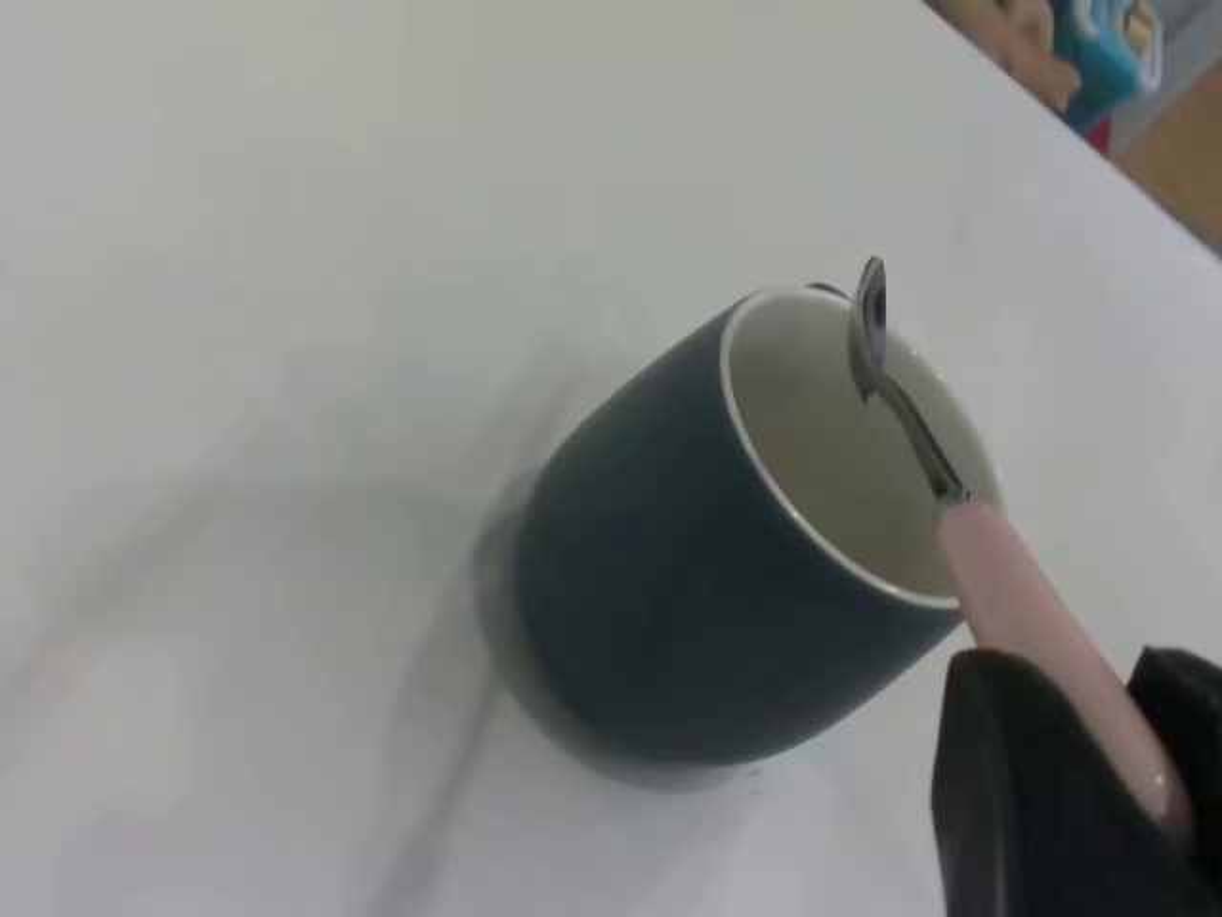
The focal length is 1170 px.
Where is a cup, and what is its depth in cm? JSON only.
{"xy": [732, 574], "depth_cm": 23.0}
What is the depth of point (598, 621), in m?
0.26
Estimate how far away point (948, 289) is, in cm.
51.9
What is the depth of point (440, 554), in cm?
28.9
